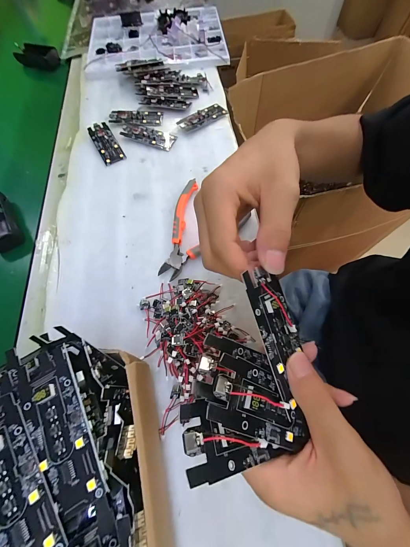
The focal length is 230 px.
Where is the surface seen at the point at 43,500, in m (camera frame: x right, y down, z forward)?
(-0.097, 0.136, 0.135)

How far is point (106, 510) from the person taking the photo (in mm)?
149

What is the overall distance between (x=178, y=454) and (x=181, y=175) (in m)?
0.38

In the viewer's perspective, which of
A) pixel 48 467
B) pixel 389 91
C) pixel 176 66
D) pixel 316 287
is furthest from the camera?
pixel 389 91

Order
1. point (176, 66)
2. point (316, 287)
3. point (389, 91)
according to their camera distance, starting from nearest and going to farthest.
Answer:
1. point (316, 287)
2. point (176, 66)
3. point (389, 91)

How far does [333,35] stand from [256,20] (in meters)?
0.65

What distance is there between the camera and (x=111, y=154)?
0.40m

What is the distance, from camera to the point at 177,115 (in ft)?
1.45

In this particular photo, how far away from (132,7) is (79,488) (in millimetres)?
1081

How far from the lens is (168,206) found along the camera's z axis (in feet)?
1.17

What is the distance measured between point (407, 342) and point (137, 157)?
560 millimetres

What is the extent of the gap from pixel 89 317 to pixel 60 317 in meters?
0.04

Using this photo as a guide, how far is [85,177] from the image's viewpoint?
1.255 ft

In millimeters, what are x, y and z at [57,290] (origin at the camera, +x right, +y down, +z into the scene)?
(-199, 23, 305)

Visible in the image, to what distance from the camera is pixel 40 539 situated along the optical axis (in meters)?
0.13

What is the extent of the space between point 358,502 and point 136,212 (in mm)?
371

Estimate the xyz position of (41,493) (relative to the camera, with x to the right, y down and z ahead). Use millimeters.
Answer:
(-99, 132, 136)

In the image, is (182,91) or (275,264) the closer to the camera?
(275,264)

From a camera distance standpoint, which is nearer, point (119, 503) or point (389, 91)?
point (119, 503)

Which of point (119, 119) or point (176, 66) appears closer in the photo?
point (119, 119)

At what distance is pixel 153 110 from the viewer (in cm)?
44.9

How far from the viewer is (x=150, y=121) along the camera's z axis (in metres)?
0.44

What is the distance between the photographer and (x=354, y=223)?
59.0cm
